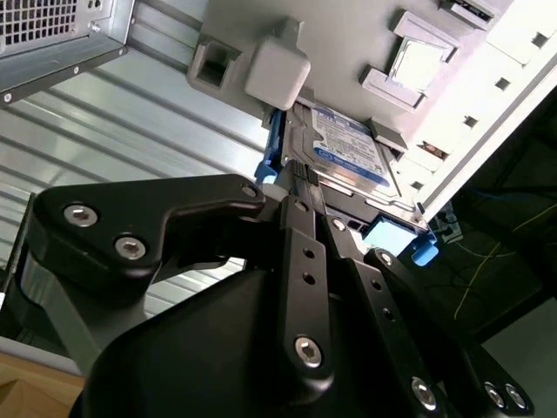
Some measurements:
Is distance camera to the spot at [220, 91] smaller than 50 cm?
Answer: yes
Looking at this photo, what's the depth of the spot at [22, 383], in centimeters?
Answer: 88.1
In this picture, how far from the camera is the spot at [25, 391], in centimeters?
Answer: 88.0
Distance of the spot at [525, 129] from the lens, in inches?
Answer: 43.0
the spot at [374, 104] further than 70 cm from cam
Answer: no
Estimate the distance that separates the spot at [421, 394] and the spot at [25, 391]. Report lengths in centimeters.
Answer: 114.7
